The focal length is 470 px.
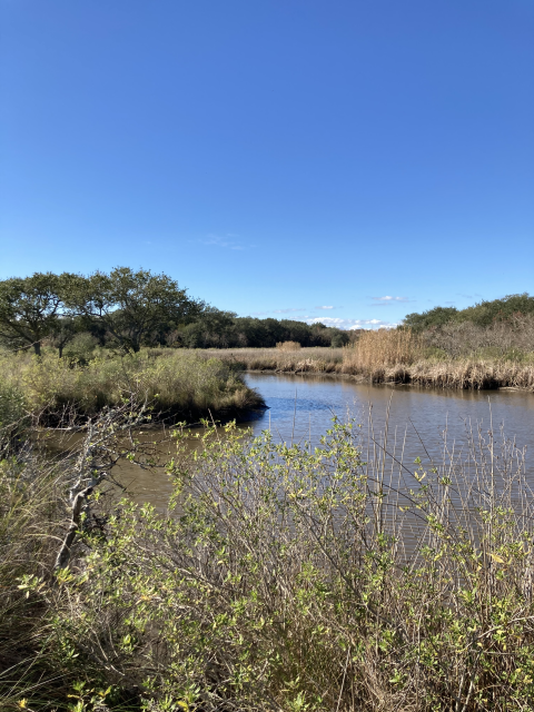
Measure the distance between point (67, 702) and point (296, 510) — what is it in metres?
1.28

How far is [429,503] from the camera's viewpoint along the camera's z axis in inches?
96.0

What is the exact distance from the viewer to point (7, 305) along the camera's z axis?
18422 mm

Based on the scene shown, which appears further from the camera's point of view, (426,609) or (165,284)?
(165,284)

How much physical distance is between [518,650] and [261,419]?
465 inches

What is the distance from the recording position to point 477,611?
194 centimetres

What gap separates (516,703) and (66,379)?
11.1 m

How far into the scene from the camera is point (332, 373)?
27719 millimetres

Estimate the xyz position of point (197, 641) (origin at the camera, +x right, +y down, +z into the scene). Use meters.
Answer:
(-0.27, 1.09, 1.78)

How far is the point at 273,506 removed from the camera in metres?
2.48

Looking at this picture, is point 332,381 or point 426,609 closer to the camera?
point 426,609

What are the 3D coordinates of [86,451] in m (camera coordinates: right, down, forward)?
(-1.05, 0.55, 2.72)

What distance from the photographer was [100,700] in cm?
167

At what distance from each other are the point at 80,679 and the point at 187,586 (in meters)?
0.64

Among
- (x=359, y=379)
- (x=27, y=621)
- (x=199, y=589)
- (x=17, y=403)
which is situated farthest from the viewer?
(x=359, y=379)

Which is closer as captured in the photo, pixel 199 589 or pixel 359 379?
pixel 199 589

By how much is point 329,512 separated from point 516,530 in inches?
66.3

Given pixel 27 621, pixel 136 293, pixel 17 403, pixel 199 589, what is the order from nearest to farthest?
pixel 199 589 < pixel 27 621 < pixel 17 403 < pixel 136 293

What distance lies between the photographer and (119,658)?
6.93 feet

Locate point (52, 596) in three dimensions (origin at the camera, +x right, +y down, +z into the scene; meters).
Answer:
(-1.00, 1.13, 2.19)

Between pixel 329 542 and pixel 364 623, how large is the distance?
488mm

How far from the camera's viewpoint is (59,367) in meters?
11.9

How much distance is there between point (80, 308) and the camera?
1823 cm
